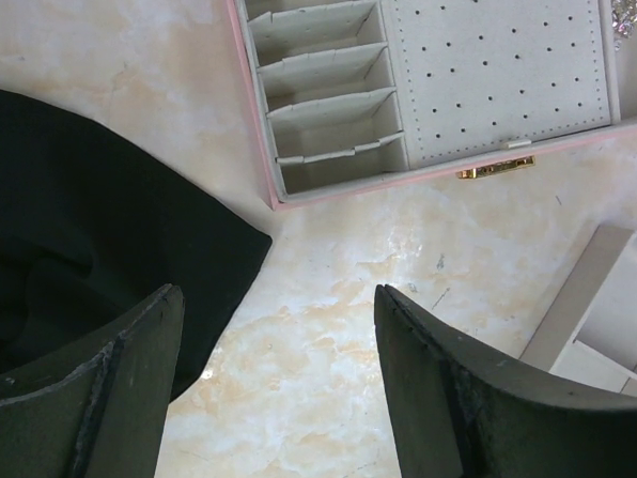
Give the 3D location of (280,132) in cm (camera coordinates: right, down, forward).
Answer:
(-1.9, -5.3, 22.9)

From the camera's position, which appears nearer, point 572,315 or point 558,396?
point 558,396

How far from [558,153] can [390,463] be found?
0.24 m

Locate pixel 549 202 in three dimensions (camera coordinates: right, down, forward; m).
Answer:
(0.155, -0.025, 0.325)

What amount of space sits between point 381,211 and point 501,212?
83mm

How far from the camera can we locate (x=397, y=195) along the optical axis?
0.30 meters

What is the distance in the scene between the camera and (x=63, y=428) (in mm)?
64

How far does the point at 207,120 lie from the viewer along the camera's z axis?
0.27 metres

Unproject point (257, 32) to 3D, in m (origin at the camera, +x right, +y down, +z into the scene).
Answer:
(-0.028, -0.093, 0.205)

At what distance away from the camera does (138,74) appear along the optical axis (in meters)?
0.26

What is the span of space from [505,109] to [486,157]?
0.03 metres

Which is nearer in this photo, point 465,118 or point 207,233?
point 465,118

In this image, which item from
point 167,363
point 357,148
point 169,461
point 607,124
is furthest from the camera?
point 169,461

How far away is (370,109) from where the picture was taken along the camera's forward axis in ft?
0.76

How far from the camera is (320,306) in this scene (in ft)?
1.00

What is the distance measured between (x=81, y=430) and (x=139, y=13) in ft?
0.84

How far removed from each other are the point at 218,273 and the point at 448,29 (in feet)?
0.59

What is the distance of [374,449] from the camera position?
331 millimetres

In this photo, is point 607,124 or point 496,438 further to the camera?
point 607,124

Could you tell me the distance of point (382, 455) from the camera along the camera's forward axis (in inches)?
13.08

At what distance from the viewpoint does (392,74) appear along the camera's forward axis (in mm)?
213

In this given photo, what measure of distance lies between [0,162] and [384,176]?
0.20 meters

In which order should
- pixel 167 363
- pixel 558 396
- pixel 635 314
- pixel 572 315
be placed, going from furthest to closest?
pixel 635 314 → pixel 572 315 → pixel 167 363 → pixel 558 396
